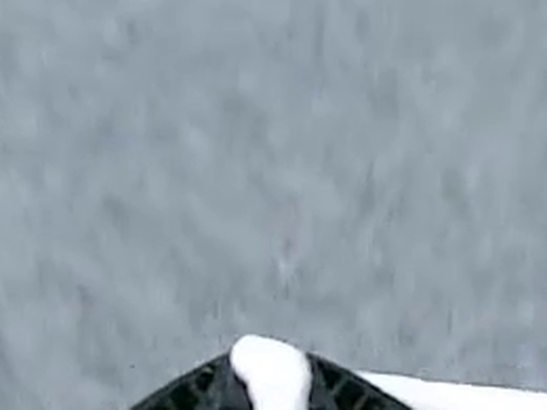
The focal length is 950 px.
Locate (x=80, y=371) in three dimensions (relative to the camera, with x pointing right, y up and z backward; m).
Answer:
(-0.057, -0.049, -0.286)

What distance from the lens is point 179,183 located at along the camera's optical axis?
12.19 inches

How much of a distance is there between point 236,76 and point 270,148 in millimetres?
31

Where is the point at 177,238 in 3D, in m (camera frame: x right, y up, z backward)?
(-0.030, -0.011, -0.301)

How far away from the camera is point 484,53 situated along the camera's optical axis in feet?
1.026

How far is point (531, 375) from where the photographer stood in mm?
264

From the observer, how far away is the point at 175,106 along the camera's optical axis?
323 millimetres

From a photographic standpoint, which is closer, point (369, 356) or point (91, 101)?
point (369, 356)

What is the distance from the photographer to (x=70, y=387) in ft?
0.932

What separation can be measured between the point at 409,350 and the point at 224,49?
12.4 cm

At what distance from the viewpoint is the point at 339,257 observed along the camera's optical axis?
28.9 cm

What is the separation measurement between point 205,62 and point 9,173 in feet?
0.246

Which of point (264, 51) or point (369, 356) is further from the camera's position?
point (264, 51)

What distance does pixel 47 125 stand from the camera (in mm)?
328

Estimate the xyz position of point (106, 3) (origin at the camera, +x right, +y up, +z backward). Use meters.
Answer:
(-0.060, 0.072, -0.346)

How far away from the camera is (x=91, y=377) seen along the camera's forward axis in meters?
0.284

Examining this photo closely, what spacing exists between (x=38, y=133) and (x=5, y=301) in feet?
0.199

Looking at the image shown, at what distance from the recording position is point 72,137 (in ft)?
1.064

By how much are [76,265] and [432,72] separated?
0.130 meters

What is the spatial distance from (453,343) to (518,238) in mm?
38
